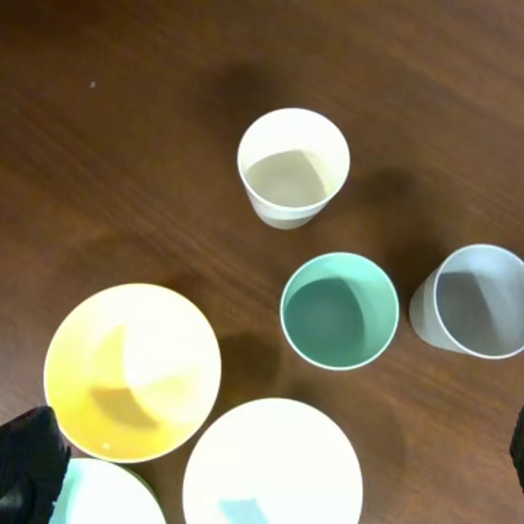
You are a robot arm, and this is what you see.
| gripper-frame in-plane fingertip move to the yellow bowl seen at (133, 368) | Left by 12.5 centimetres, then down by 16.4 centimetres. |
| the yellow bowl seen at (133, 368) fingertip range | 30.4 centimetres. |
